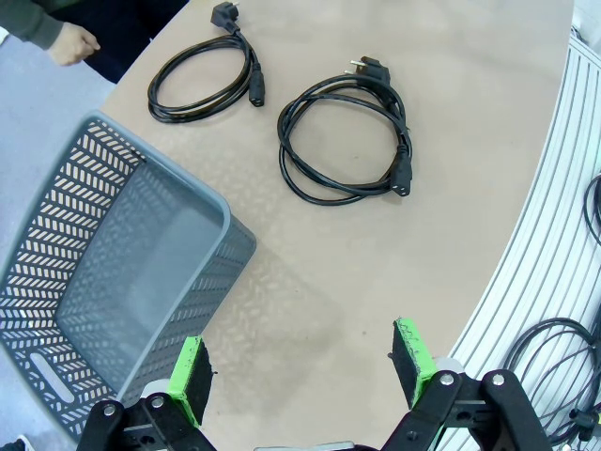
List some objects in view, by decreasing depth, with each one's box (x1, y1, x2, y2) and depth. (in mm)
1. black power cable: [147, 2, 265, 123]; 413 mm
2. gray plastic basket: [0, 113, 255, 440]; 398 mm
3. black power cable: [277, 56, 412, 206]; 373 mm

